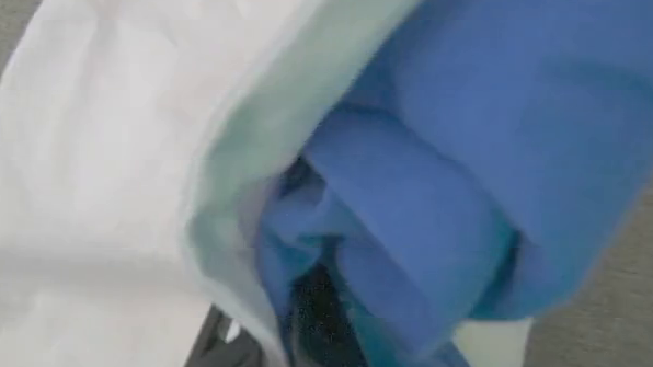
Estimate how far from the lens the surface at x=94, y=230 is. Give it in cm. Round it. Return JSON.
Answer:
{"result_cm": 18}
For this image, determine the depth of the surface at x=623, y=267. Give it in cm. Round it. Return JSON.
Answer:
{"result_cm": 17}
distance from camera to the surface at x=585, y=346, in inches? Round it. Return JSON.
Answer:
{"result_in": 7}
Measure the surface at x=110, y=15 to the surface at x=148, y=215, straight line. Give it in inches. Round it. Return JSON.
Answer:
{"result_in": 3}
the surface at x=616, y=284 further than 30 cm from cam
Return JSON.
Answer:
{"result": false}
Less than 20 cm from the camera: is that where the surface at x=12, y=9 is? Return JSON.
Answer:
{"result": false}
